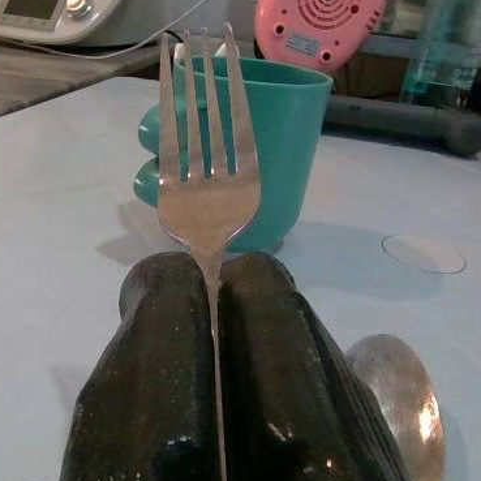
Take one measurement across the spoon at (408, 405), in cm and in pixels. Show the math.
Physical size ≈ 4.9 cm
Edges: (371, 335), (444, 473)
Size in pixels = √((444 − 371)² + (473 − 335)²) = 156 px
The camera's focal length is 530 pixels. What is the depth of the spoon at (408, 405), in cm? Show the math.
Depth = focal length × physical size ÷ size in pixels = 530 × 4.9 ÷ 156 = 16.6 cm
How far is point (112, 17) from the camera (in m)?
0.76
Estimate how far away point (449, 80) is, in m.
0.54
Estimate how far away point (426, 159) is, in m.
0.46
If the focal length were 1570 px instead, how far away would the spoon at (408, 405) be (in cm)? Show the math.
Depth = focal length × physical size ÷ size in pixels = 1570 × 4.9 ÷ 156 = 49.3 cm
